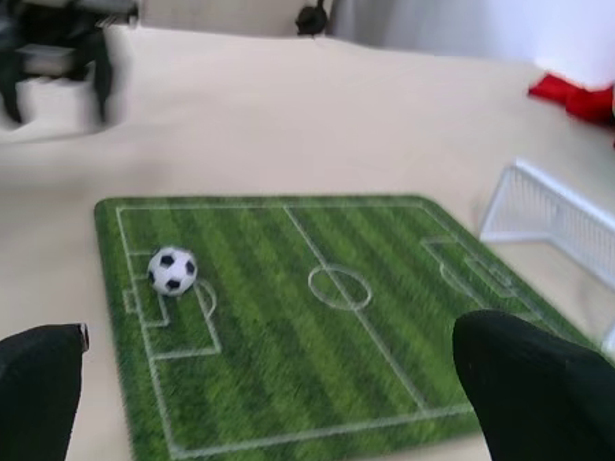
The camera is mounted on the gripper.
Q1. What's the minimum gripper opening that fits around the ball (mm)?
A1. ~24 mm

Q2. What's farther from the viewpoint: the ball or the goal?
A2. The goal

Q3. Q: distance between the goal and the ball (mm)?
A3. ~269 mm

